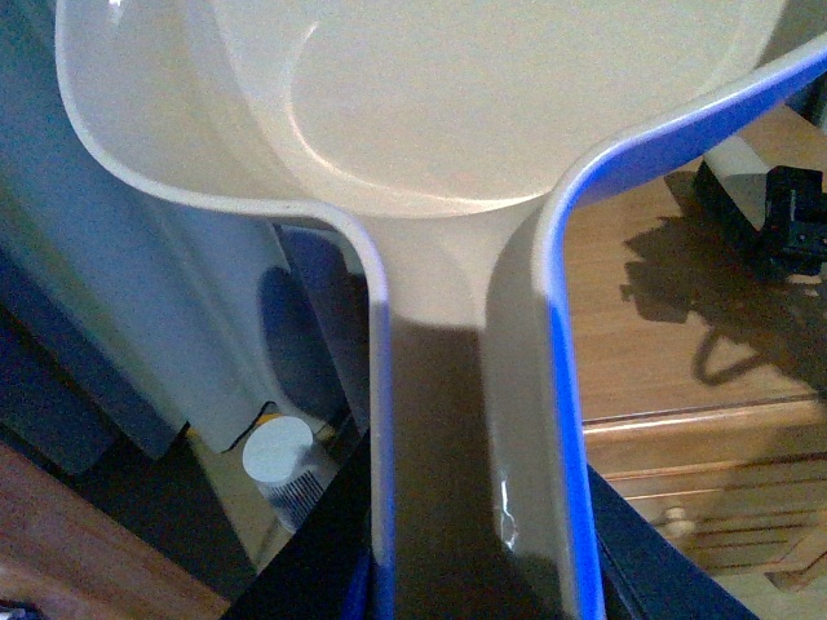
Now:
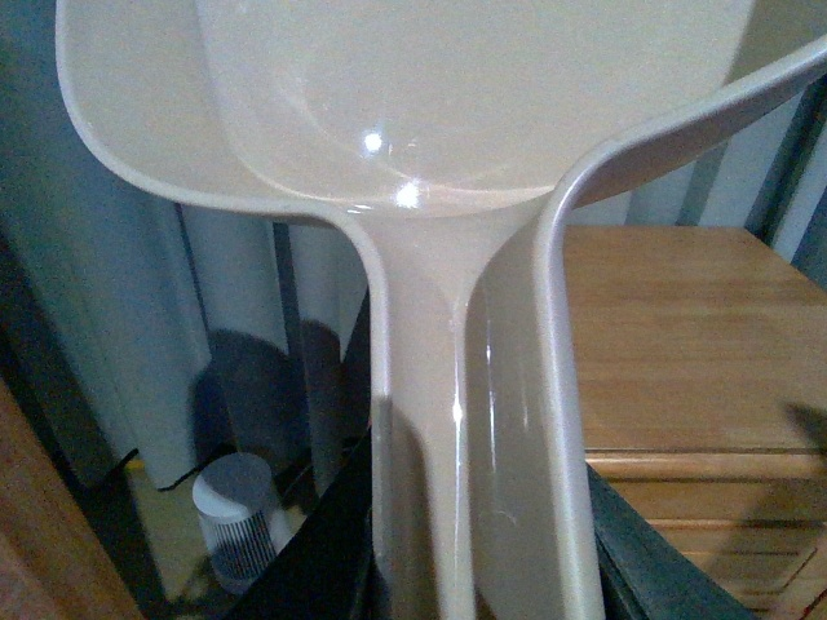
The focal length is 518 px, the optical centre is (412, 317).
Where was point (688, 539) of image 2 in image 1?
[721, 482]
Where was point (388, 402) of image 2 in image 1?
moved
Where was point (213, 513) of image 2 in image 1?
[265, 478]
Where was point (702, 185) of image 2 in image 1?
hidden
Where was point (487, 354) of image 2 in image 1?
moved
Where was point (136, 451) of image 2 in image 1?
[188, 423]
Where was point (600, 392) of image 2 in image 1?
[613, 347]
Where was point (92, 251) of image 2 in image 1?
[89, 255]
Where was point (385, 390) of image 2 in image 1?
moved
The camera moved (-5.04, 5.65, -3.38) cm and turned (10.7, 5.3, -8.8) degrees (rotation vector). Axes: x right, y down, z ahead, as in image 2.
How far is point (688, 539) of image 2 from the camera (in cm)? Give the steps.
Same point in image 1: (721, 482)
Lens distortion: small
Without the rotation = (721, 482) rotated by (-10.7, -5.3, 8.8) degrees = (646, 630)
Disparity in y = 630 - 539 = 91 px
Pixels from centre = 630 - 317 = 313 px
Depth = (focal length × move down - pixels from centre × move ahead) / disparity = (518 × 5.65 - 313 × (-3.38)) / 91 = (2926.7 - (-1057.94)) / 91 = 3984.64 / 91 = 43.8 cm
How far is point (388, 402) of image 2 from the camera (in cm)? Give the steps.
Same point in image 1: it moved, so can't triangulate
Estimated depth ≈ 7.7 cm
